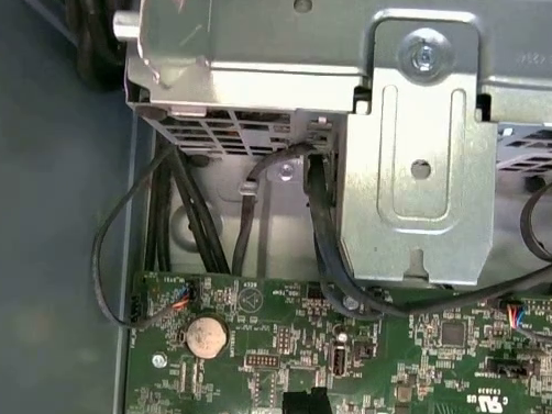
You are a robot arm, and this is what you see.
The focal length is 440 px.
Seen from the camera, the metal drive cage seen at (416, 126) lies at a depth of 0.14 metres.
The camera sees the coin battery seen at (205, 336) at a depth of 0.21 metres.
Between the spot at (218, 224) and the spot at (319, 402), the one that comes first in depth is the spot at (319, 402).
The estimated depth of the spot at (58, 147) from the camera is 0.15 metres.
The depth at the spot at (139, 103) is 0.15 metres.
The distance between the lens and the spot at (305, 136) is 0.18 metres.
